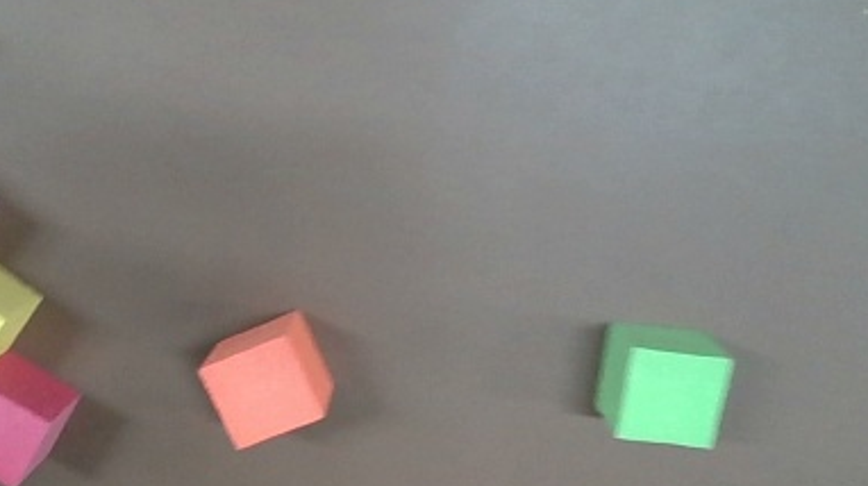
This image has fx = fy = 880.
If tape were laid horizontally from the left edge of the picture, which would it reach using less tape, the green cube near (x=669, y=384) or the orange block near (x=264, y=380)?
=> the orange block
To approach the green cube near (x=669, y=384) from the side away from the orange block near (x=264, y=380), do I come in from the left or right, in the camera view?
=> right
